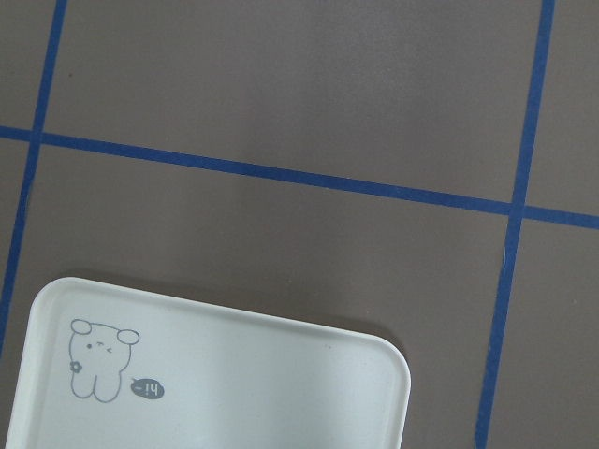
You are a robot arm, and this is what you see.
The distance between the lens and the point at x=339, y=424 is 340 millimeters.
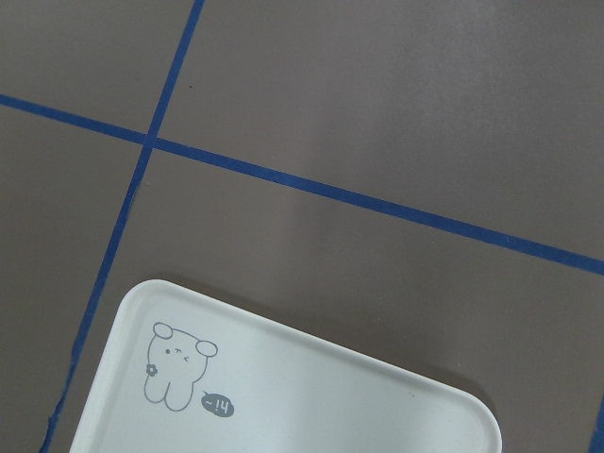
The distance between the lens and the point at x=87, y=353 is 380 millimeters.
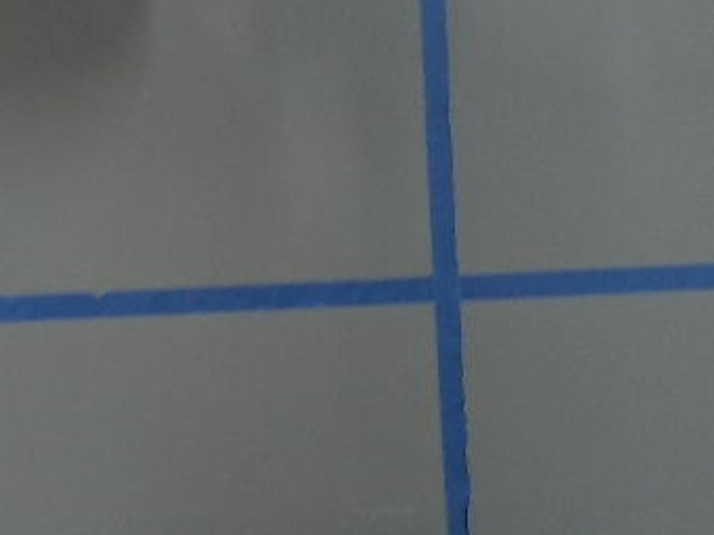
The distance between the lens and the point at x=626, y=209 is 396 millimeters.
